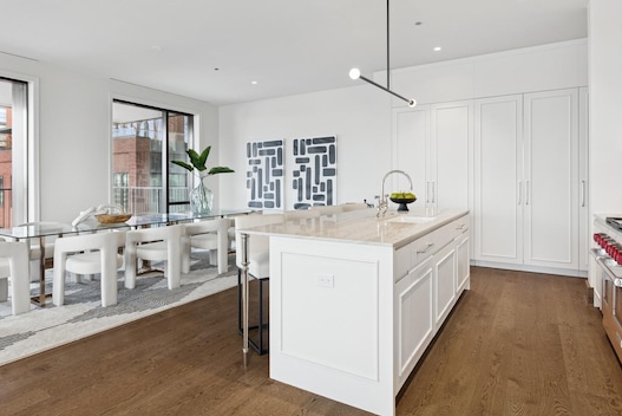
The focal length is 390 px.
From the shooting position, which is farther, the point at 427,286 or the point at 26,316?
the point at 26,316

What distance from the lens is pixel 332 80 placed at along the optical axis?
606 cm

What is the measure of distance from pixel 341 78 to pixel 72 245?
4.33m

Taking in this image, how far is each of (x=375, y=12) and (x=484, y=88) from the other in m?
2.00

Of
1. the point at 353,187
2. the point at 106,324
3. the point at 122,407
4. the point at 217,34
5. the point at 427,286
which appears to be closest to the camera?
the point at 122,407

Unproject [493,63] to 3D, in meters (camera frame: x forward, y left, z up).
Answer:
(4.79, -2.25, 1.79)

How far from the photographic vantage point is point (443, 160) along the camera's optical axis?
5153 mm

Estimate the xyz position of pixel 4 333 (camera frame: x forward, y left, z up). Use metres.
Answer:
(2.81, 2.26, -0.92)

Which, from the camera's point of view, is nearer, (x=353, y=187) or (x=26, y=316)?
(x=26, y=316)

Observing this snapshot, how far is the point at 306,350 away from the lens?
2095mm

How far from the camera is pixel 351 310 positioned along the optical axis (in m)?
1.94

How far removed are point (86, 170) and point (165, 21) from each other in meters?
2.91

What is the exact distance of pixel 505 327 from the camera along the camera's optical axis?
3026mm

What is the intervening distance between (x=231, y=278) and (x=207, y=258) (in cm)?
125

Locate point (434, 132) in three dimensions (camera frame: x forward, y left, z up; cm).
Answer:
(518, -165, 100)

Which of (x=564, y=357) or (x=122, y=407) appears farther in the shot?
(x=564, y=357)

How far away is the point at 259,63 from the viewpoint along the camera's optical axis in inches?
202

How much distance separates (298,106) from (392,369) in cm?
578

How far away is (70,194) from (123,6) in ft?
10.1

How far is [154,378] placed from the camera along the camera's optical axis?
7.32 feet

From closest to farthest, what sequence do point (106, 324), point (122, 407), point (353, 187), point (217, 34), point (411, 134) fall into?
point (122, 407)
point (106, 324)
point (217, 34)
point (411, 134)
point (353, 187)

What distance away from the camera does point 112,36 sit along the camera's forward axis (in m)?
4.09

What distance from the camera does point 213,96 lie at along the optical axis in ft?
23.2
